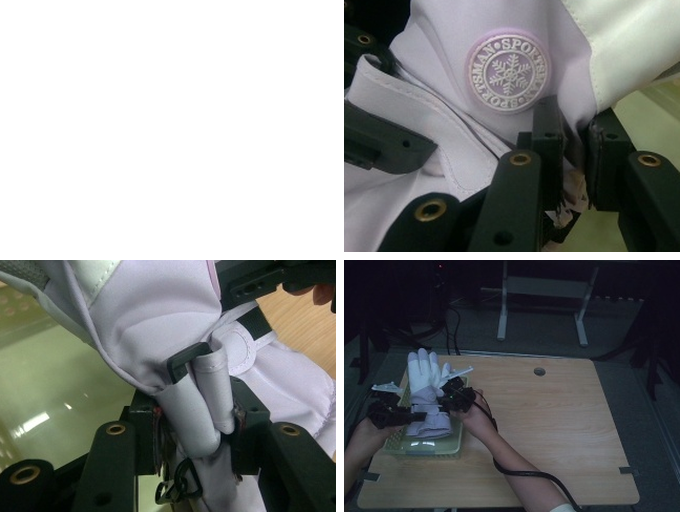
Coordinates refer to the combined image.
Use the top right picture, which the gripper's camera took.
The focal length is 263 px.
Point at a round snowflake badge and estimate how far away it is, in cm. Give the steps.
Pixel: (509, 75)
Opposite edges: (481, 100), (535, 42)
Span in pixels = sqrt((535 - 481)^2 + (100 - 42)^2) = 79 px
Real span ≈ 2.7 cm
Depth = focal length * real span / span in pixels = 263 * 2.7 / 79 = 9.0 cm
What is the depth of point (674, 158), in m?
0.239
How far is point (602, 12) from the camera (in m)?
0.083
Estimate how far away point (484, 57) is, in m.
0.086
